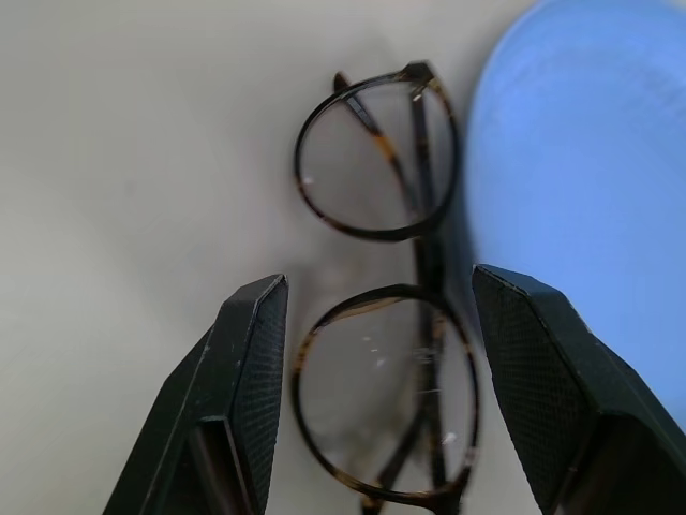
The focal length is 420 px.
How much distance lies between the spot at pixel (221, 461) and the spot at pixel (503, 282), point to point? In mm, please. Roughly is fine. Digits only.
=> 61
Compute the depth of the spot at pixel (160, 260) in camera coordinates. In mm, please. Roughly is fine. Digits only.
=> 111
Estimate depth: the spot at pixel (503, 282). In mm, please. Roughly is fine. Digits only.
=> 85
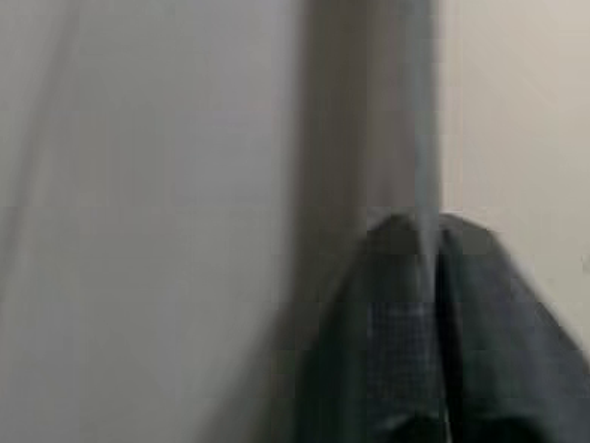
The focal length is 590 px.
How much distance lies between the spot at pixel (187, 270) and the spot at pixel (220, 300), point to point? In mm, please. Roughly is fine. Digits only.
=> 8
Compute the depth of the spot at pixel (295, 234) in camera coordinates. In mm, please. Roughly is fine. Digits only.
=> 100
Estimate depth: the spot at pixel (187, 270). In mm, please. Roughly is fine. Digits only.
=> 98
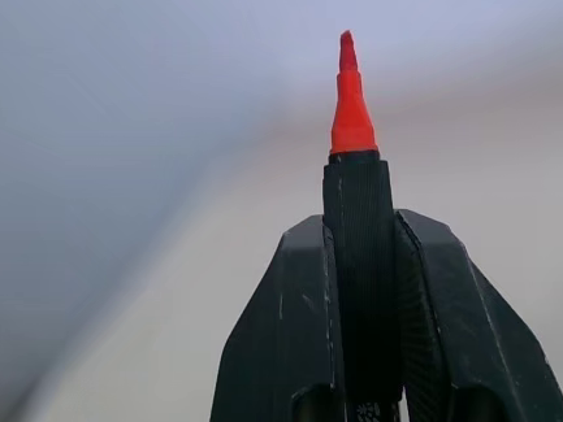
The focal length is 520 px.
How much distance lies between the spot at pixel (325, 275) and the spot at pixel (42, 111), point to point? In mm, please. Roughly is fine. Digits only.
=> 819
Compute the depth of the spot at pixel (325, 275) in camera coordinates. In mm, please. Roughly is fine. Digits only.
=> 73
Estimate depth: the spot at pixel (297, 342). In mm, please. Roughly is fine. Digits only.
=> 64
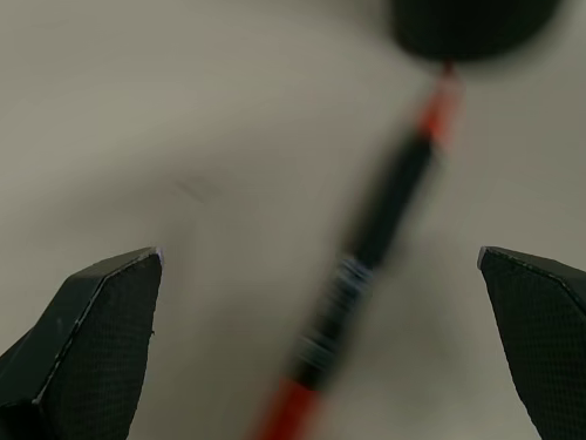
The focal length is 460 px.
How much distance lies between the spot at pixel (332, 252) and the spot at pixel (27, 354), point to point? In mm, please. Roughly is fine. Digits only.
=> 92
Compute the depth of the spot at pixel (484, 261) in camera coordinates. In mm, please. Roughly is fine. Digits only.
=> 101
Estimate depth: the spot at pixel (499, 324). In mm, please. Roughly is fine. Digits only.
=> 96
